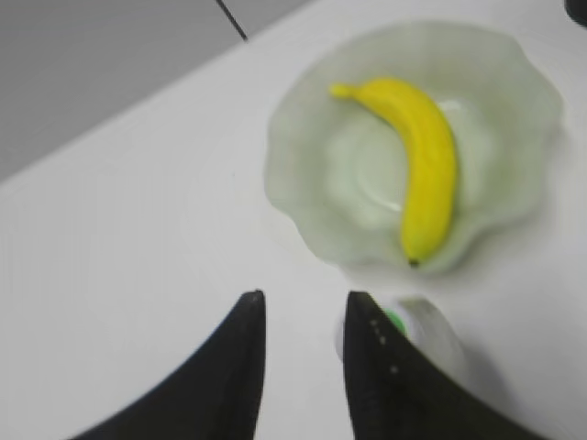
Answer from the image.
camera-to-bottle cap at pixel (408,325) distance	0.168m
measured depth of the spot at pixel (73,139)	0.559m
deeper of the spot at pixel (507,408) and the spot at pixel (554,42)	the spot at pixel (554,42)
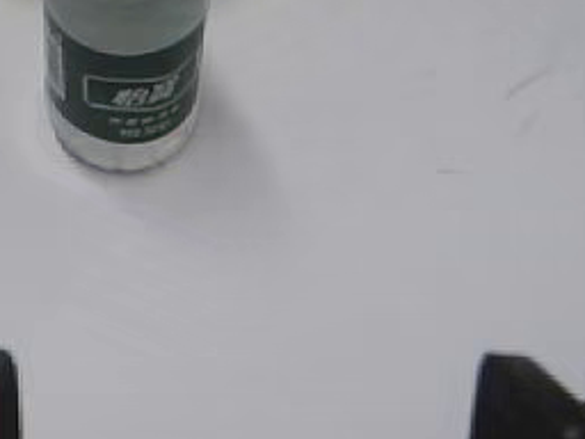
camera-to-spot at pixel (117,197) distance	0.410m
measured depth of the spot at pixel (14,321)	0.380m
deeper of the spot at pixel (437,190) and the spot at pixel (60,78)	the spot at pixel (437,190)
